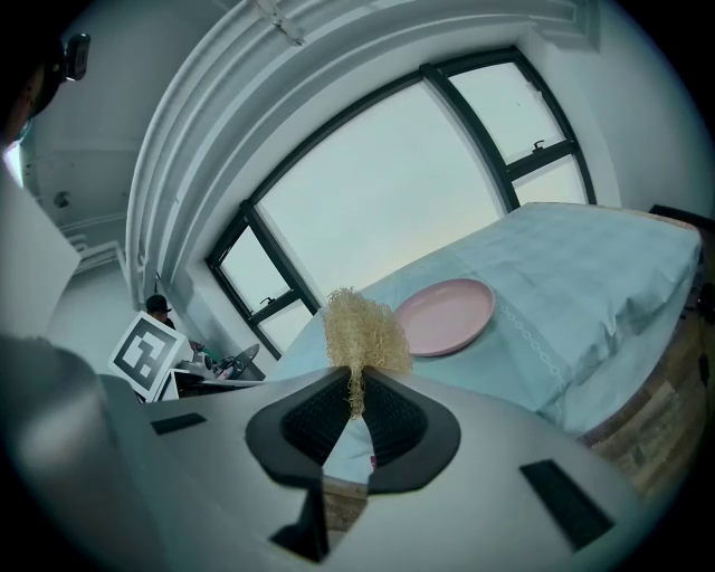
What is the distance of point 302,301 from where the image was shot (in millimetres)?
1417

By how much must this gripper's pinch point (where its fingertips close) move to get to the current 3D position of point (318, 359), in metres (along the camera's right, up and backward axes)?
(-0.121, -0.194, -0.429)

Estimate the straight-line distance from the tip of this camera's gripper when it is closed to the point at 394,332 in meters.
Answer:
0.04

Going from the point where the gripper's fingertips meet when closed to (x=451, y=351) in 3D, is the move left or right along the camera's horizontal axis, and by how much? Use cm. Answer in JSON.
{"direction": "right", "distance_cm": 17.4}

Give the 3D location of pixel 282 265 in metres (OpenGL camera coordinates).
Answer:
(-0.617, 0.170, -1.320)

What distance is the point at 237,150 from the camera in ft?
2.49

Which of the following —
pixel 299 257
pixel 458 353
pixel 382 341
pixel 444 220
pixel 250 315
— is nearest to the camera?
pixel 382 341

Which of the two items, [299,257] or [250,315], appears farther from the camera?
[250,315]

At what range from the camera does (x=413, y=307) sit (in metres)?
0.46

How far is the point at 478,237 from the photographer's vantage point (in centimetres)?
62.4

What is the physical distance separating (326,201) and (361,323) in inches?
46.78

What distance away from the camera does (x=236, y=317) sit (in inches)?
64.99

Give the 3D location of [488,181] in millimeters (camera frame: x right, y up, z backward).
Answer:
(809, 642, -782)

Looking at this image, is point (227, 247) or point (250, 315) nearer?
point (227, 247)

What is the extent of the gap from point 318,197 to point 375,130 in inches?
23.06

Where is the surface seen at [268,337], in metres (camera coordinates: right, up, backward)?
(-1.084, -0.640, -1.891)

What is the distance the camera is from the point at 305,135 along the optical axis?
0.86 m

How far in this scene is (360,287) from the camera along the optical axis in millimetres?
1329

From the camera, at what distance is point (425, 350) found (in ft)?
1.01

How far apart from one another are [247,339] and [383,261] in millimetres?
1694

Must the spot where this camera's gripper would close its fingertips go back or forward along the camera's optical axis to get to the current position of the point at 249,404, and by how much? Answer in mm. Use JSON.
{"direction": "back", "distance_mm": 52}

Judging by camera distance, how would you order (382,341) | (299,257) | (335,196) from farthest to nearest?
(299,257) > (335,196) > (382,341)

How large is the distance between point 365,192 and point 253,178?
80.8 centimetres

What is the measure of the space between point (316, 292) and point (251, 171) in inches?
41.43

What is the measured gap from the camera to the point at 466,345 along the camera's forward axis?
0.27m

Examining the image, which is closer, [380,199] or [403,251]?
[380,199]

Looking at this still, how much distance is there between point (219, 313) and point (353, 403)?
2.02 meters
